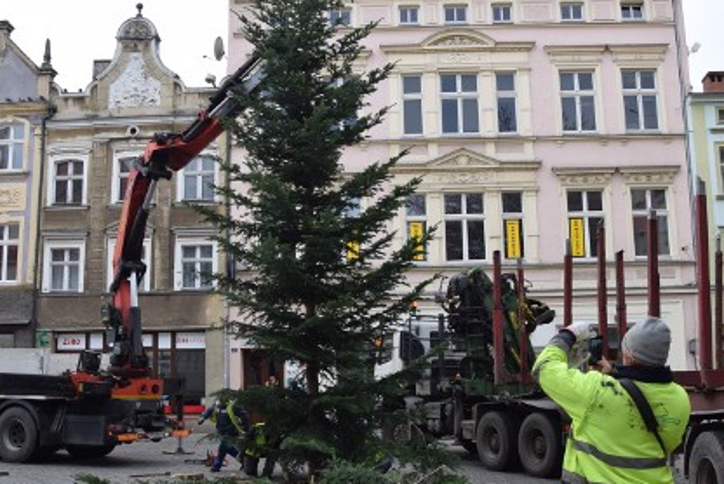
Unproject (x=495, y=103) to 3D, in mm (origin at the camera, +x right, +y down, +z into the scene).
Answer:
(4345, -4514, 30252)

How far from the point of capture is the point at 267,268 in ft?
38.0

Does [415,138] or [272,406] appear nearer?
[272,406]

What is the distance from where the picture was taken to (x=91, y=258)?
101ft

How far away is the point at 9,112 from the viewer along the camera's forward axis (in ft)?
105

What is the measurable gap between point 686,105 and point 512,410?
18.6m

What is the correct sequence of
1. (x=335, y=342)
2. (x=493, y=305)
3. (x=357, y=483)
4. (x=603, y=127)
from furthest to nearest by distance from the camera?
1. (x=603, y=127)
2. (x=493, y=305)
3. (x=335, y=342)
4. (x=357, y=483)

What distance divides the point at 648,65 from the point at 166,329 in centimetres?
1798

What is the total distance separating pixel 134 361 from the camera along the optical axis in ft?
56.0

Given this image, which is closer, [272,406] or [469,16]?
[272,406]

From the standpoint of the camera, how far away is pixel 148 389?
661 inches

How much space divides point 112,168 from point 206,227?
3.83 meters

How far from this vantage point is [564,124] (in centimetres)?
3018

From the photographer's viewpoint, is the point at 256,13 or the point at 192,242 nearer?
the point at 256,13

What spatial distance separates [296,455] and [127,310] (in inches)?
278

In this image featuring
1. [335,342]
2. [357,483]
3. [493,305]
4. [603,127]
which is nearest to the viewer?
[357,483]

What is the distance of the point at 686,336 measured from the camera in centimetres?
2814

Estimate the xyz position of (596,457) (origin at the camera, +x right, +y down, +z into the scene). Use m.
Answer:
(1.13, 1.04, 4.46)

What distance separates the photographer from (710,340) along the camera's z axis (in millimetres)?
8978

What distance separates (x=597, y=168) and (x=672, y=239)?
3.25 m

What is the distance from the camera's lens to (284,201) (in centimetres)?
1186

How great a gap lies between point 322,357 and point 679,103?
22.0m

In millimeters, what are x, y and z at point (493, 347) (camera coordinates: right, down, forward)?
(2280, 1826, 16070)
